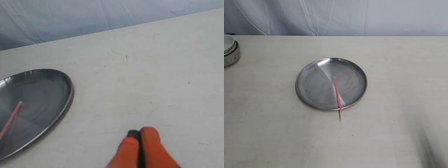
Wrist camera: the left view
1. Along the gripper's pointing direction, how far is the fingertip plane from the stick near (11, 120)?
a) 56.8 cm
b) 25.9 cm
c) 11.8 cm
b)
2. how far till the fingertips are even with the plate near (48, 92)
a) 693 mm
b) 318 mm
b)
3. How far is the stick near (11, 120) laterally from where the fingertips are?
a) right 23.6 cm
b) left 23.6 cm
b)
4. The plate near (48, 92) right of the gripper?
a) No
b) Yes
a)
